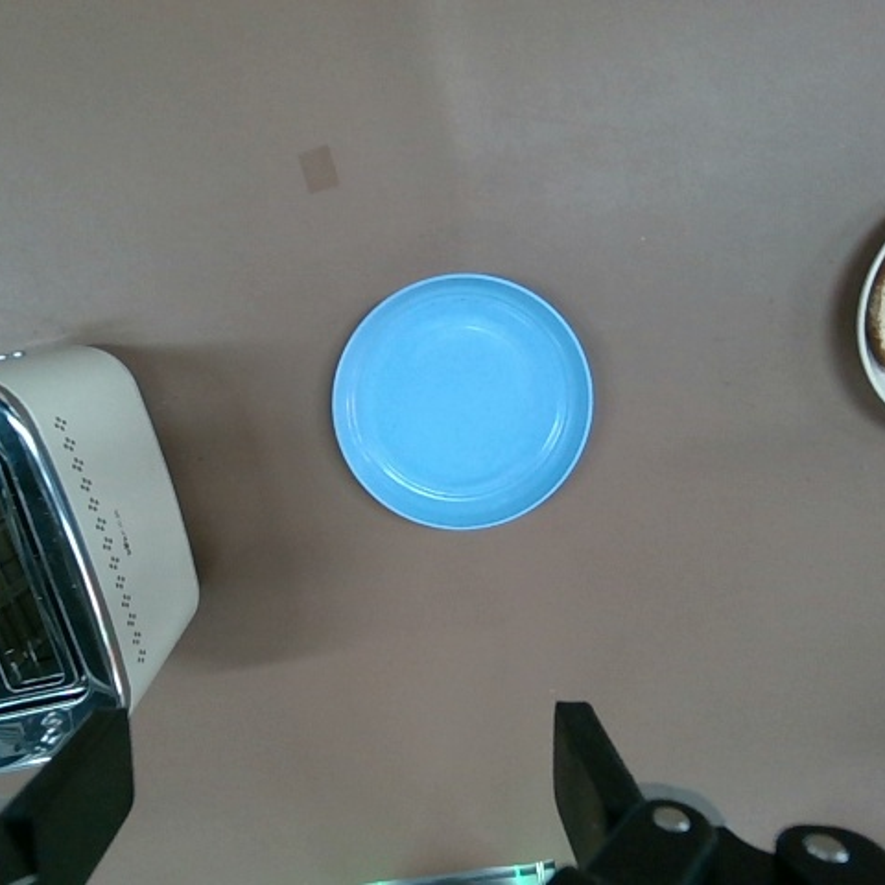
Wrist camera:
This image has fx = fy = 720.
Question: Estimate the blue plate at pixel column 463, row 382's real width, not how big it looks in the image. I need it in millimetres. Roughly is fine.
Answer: 200mm

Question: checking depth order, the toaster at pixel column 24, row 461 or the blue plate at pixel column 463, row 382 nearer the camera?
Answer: The toaster

